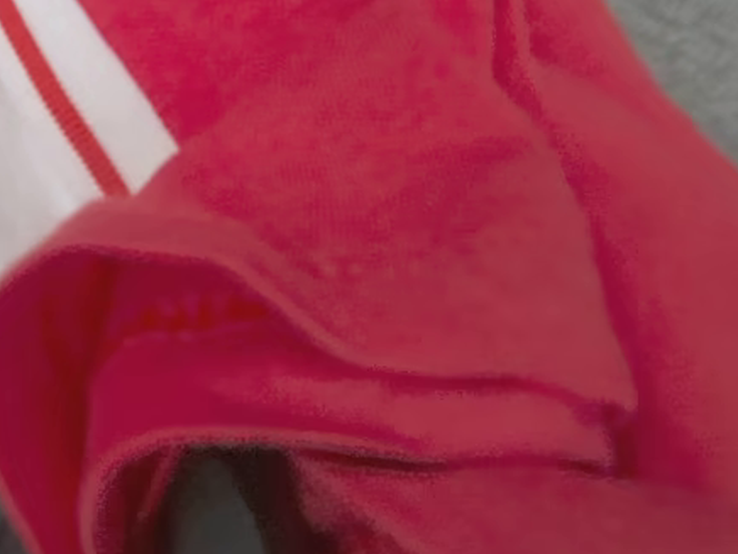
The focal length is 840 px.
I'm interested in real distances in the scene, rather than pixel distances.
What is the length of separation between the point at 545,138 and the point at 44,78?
62 millimetres

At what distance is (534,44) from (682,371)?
37 millimetres

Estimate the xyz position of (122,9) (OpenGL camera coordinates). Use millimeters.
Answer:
(-31, 35, -103)

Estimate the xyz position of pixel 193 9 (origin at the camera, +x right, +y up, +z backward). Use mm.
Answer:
(-21, 33, -102)

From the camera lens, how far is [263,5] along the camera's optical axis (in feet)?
0.331

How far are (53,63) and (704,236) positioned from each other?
7.8 centimetres

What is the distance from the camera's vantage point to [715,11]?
0.108m

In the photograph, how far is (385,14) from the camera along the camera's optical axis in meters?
0.095

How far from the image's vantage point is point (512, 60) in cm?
9.7

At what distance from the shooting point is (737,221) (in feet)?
0.328

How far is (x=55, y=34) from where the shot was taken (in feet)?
0.343

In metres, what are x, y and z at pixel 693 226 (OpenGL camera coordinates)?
(0.031, 0.005, -0.098)

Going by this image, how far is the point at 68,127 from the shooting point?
0.346 feet

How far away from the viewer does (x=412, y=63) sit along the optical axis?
92 millimetres

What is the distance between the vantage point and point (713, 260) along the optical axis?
0.098 m

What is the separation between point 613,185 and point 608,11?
22mm
